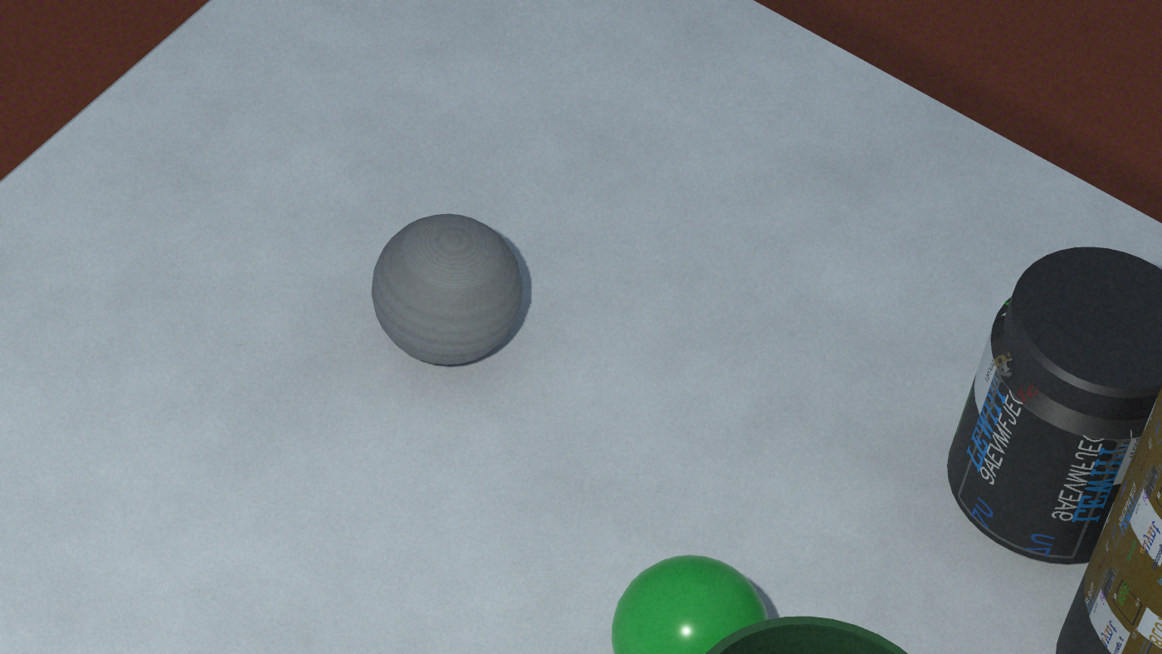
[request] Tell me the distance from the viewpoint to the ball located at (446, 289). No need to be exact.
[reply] about 110 centimeters
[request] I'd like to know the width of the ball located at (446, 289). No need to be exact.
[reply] about 5 centimeters
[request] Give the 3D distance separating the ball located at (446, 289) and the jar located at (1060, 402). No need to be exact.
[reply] about 21 centimeters
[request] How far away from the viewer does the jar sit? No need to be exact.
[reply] about 105 centimeters
